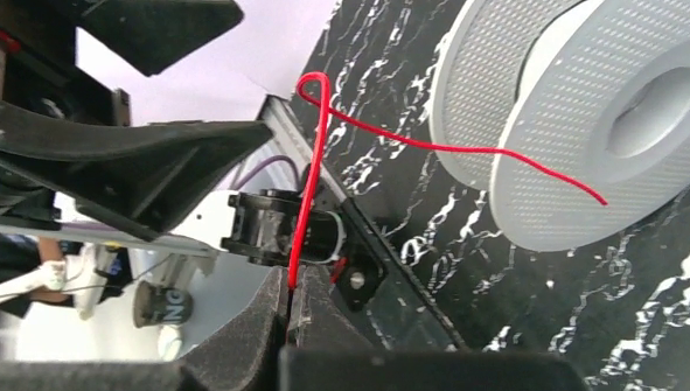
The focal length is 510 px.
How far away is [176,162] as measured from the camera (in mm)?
237

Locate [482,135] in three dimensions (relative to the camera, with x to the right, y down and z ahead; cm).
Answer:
(8.7, -3.8, 32.8)

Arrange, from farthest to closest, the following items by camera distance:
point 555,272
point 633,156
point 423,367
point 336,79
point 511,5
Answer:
point 336,79
point 555,272
point 633,156
point 511,5
point 423,367

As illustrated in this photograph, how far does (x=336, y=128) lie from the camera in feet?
2.248

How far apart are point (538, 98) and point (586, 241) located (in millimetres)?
152

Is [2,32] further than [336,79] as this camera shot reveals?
No

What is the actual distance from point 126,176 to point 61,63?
7.6cm

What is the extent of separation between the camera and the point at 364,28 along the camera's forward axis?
26.65 inches

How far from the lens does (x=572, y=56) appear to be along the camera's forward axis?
22.2 centimetres

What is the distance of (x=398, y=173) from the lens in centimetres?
57.3

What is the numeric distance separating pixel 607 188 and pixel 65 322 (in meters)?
2.344

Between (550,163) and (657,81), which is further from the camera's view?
(657,81)

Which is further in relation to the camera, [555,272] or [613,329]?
[555,272]

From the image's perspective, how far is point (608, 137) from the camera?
29.1 centimetres

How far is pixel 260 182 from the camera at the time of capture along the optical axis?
0.814m

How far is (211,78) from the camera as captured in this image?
777 millimetres

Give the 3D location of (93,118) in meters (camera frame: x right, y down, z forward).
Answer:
(-0.143, -0.044, 0.281)

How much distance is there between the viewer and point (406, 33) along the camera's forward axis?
1.991ft

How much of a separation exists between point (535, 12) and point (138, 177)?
224 millimetres

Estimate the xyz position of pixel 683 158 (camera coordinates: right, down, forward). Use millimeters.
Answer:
(207, -23, 319)

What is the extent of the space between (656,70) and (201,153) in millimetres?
224

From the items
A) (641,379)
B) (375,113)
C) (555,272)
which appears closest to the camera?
(641,379)

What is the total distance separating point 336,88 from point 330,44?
7.6 centimetres
